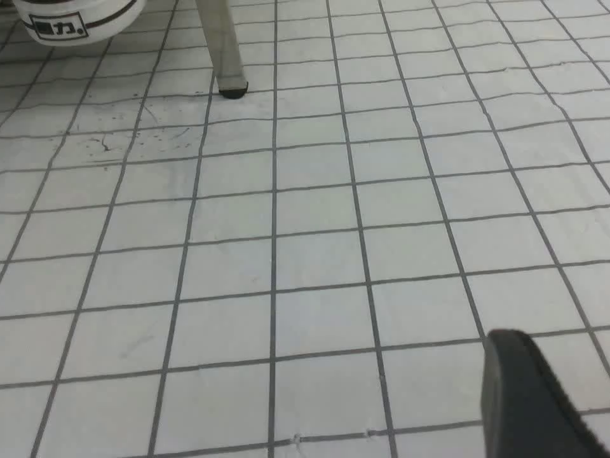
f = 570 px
The camera's distance to the point at (317,366) comes out to 26 cm.
Of the point at (382,371) and the point at (213,79), the camera is closer to the point at (382,371).
When the point at (227,179) and the point at (539,240) are compared by distance to the camera, the closer is the point at (539,240).
The distance between the lens and the point at (244,171) is 36 cm.
From where the picture was taken, the point at (420,399) is about 24 cm away.
The direct distance between the point at (213,79) and the point at (317,366) works out to 28 cm.
